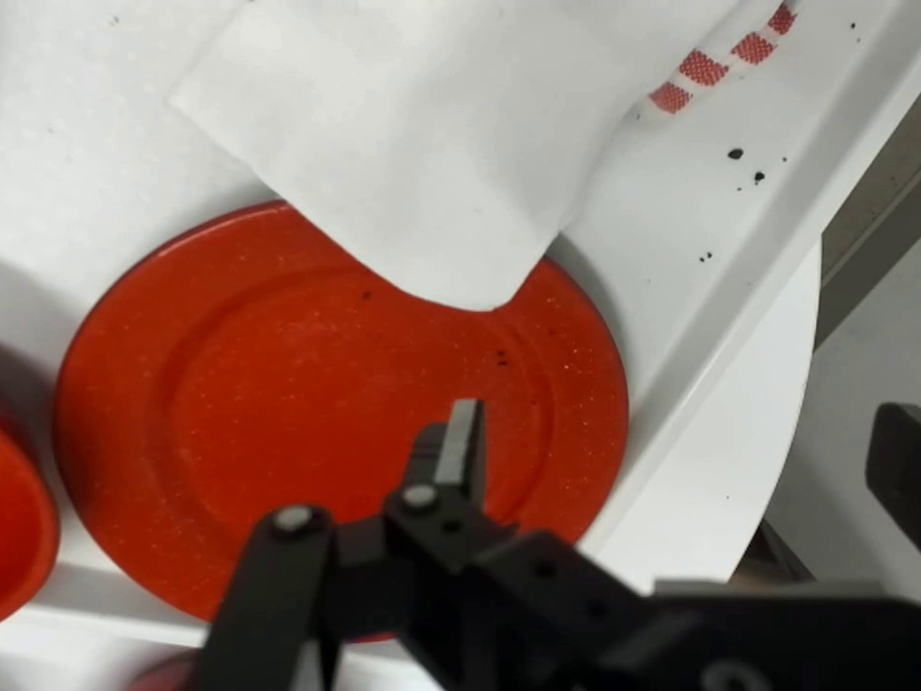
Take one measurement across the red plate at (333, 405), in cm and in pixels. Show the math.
Physical size ≈ 24.6 cm
Edges: (55, 451), (609, 332)
Apparent size = √((609 - 55)² + (451 - 332)²) = 567 px
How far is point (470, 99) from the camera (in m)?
0.261
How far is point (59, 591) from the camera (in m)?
0.352
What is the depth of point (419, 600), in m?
0.108
